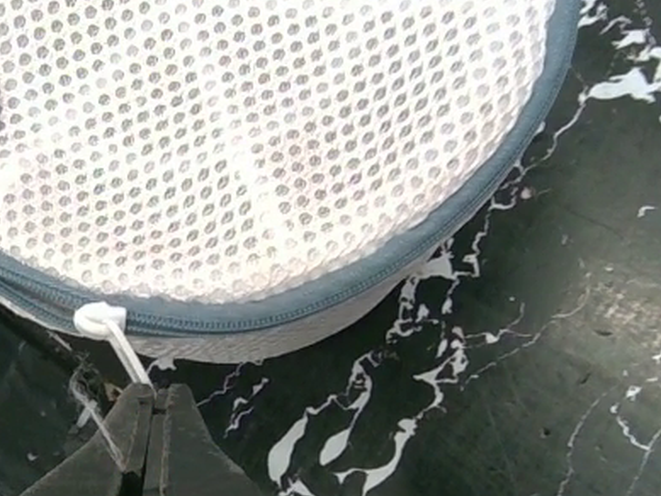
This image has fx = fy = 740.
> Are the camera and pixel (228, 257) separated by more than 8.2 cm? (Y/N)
Y
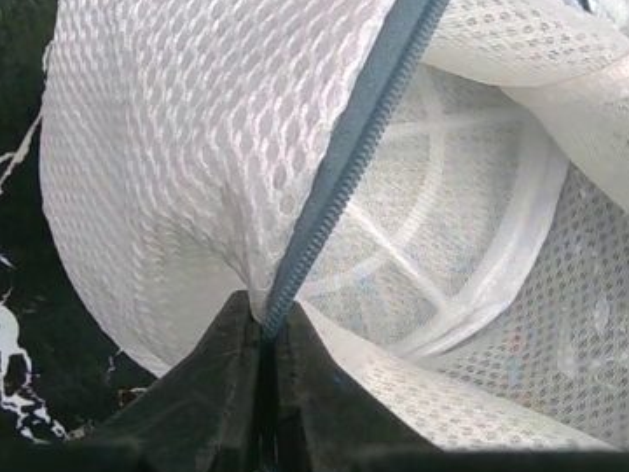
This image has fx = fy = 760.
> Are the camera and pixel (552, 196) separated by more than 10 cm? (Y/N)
Y
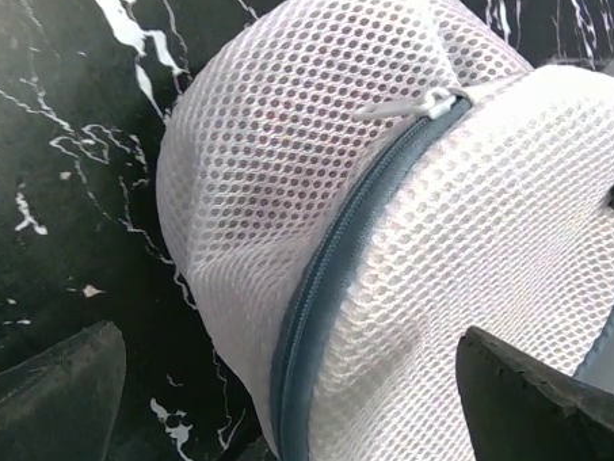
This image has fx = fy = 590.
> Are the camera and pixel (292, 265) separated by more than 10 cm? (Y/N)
Y
